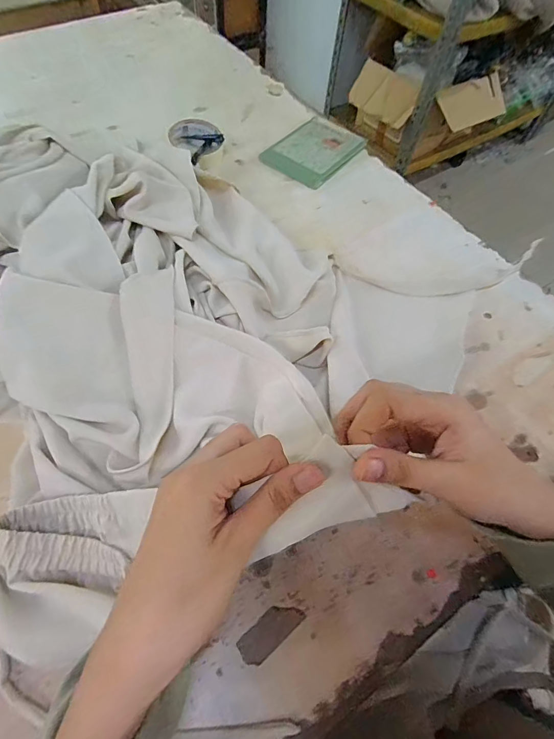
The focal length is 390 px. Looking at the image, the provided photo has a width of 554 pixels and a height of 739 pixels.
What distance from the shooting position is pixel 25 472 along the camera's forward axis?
0.341 metres

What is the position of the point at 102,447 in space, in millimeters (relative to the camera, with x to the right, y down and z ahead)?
(-159, 72, 354)

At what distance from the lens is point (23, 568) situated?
0.302 meters

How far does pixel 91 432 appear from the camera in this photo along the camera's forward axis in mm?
358

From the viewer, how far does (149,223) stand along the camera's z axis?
459mm

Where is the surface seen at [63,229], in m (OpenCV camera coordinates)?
(-0.225, -0.147, 0.406)

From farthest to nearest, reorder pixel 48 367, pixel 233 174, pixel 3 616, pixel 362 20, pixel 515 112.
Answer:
pixel 515 112, pixel 362 20, pixel 233 174, pixel 48 367, pixel 3 616

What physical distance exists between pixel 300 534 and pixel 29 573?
240mm

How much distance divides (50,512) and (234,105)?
0.688 m

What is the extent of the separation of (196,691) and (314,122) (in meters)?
0.744

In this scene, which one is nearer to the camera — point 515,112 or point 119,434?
point 119,434

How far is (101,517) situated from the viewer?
30.4 cm

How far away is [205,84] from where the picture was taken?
2.301 ft

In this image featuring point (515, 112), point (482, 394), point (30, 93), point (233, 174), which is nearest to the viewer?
point (482, 394)

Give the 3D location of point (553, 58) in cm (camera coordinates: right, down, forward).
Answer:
(120.8, -136.0, 168.8)

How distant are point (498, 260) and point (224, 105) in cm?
52.2

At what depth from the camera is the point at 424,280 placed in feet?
1.648

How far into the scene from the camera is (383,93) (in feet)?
4.771

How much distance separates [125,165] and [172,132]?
0.328 feet

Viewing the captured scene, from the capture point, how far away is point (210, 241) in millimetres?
473

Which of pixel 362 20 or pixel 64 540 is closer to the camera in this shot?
pixel 64 540

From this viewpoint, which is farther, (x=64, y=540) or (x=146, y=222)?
(x=146, y=222)

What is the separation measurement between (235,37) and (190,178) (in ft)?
6.150
